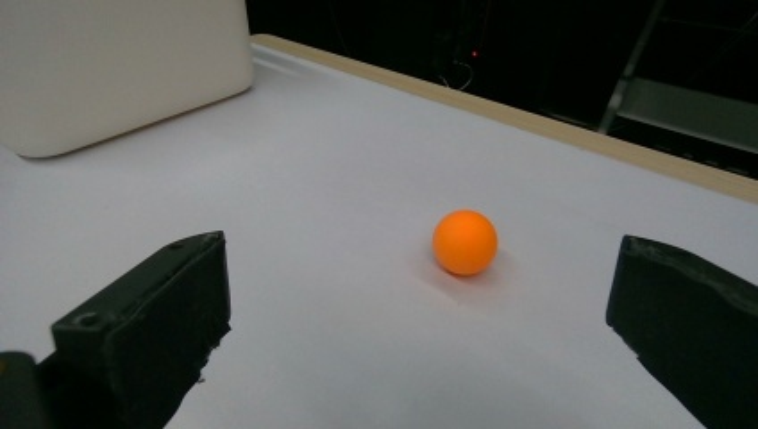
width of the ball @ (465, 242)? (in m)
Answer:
Just about 0.038 m.
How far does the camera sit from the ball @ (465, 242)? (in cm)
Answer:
It's 22.2 cm away.
